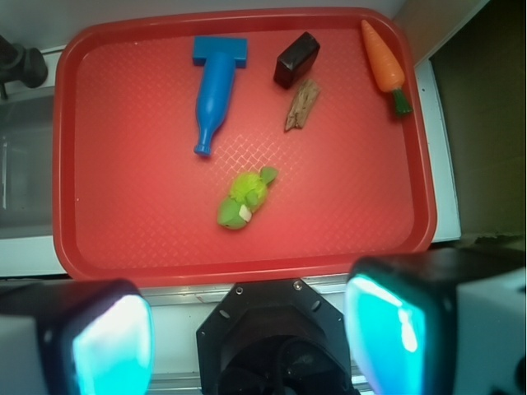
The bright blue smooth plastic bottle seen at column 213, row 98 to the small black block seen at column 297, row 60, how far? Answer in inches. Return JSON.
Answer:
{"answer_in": 3.6}
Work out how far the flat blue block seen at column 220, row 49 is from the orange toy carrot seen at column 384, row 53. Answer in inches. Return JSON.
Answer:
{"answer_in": 7.2}
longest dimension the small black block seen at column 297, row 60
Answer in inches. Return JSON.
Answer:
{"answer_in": 2.3}
